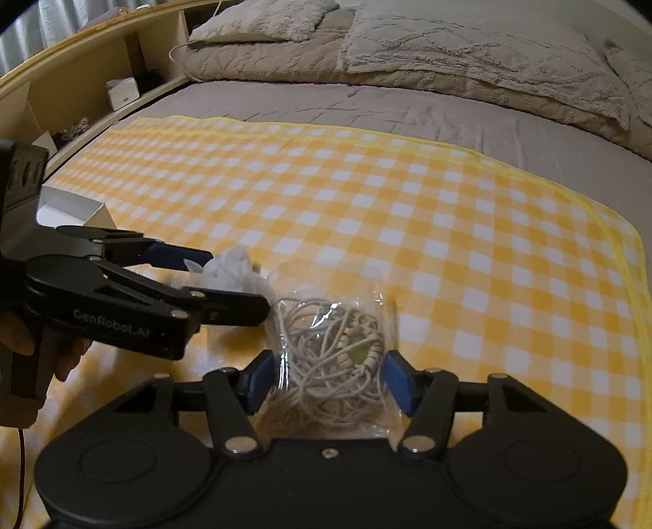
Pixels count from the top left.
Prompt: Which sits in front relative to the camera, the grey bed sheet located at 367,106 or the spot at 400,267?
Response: the spot at 400,267

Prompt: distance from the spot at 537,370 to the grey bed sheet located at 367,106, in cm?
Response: 48.1 centimetres

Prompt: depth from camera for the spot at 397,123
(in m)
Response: 0.406 metres

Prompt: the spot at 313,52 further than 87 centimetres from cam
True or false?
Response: false

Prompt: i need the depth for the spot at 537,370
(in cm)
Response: 16.4 centimetres

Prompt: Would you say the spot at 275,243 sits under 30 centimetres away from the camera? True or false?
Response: true

